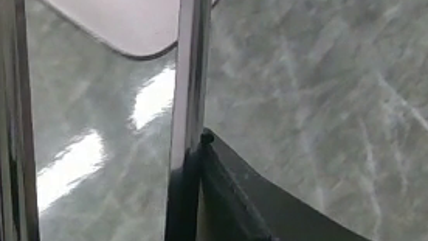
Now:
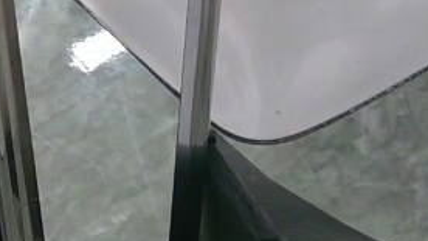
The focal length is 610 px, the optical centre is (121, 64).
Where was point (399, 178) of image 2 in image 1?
[262, 90]
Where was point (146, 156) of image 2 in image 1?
[70, 122]
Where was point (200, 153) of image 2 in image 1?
on the gripper
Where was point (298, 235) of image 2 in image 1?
on the gripper
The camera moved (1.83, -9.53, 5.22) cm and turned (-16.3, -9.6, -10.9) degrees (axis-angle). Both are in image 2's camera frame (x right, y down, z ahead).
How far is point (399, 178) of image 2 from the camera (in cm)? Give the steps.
Match in image 1: (262, 90)
Lens distortion: small
Corrected for the turn = (262, 90) rotated by (16.3, 9.6, 10.9) degrees = (389, -50)
Disparity in y = -50 − 178 = -228 px
Pixels from centre = -50 − 64 = -114 px
Depth = (focal length × move down − pixels from centre × move ahead) / disparity = (610 × (-9.53) − (-114) × 5.22) / (-228) = (-5813.3 − (-595.08)) / (-228) = -5218.22 / (-228) = 22.9 cm
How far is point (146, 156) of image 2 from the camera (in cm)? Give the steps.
Match in image 1: (70, 122)
Lens distortion: small
Corrected for the turn = (70, 122) rotated by (16.3, 9.6, 10.9) degrees = (179, -53)
Disparity in y = -53 − 156 = -209 px
Pixels from centre = -53 − 64 = -117 px
Depth = (focal length × move down − pixels from centre × move ahead) / disparity = (610 × (-9.53) − (-117) × 5.22) / (-209) = (-5813.3 − (-610.74)) / (-209) = -5202.56 / (-209) = 24.9 cm
